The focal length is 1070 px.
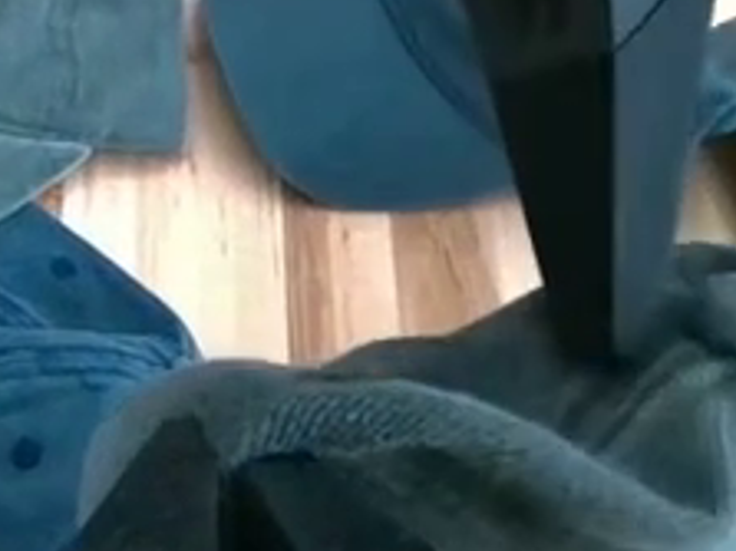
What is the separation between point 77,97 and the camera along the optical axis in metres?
0.403

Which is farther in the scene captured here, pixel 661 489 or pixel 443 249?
pixel 443 249

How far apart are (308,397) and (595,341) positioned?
44 mm

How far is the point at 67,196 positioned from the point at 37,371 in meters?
0.120

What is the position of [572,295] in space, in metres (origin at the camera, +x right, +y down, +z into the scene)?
(0.023, 0.002, 0.134)

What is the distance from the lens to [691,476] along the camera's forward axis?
12.3cm

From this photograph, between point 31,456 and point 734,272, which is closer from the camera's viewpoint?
point 734,272

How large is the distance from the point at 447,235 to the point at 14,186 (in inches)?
6.98

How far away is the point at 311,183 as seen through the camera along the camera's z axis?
44.0 centimetres

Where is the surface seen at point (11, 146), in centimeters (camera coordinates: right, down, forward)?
(-13.4, -4.9, 38.7)

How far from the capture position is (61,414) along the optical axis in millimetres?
305

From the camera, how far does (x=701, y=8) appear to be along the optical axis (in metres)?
0.128

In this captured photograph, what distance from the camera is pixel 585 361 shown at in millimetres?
132

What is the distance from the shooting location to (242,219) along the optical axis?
432 millimetres

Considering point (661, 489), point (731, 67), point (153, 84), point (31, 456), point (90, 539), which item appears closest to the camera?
point (90, 539)

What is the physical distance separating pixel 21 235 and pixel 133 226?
4.7cm

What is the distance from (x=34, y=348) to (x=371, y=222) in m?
0.171

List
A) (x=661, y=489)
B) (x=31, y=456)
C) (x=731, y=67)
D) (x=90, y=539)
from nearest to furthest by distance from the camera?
1. (x=90, y=539)
2. (x=661, y=489)
3. (x=31, y=456)
4. (x=731, y=67)

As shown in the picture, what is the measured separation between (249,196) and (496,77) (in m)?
0.305

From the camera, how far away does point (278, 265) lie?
0.427 m

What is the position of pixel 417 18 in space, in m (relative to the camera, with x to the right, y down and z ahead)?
(0.018, -0.103, 0.443)

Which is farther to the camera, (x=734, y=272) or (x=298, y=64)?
(x=298, y=64)

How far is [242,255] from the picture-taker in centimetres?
42.4
